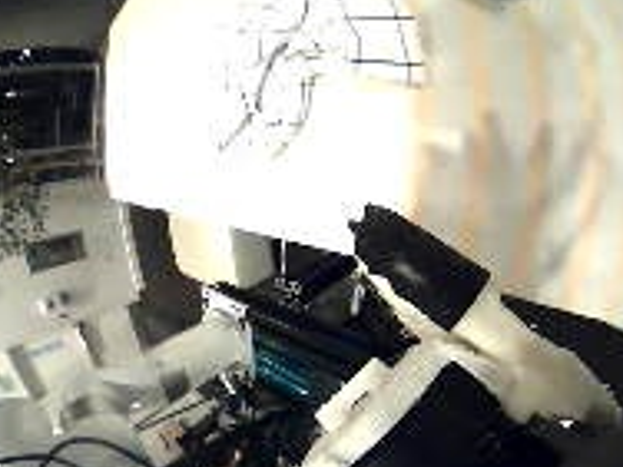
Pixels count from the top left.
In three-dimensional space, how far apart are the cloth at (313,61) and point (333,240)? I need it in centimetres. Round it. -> about 25 centimetres
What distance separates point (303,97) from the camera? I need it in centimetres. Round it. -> about 32 centimetres
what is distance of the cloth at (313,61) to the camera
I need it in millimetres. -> about 296 millimetres
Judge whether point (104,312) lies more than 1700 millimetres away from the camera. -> yes
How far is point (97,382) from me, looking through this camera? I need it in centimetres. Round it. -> about 24 centimetres
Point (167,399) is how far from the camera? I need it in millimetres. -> about 297 millimetres
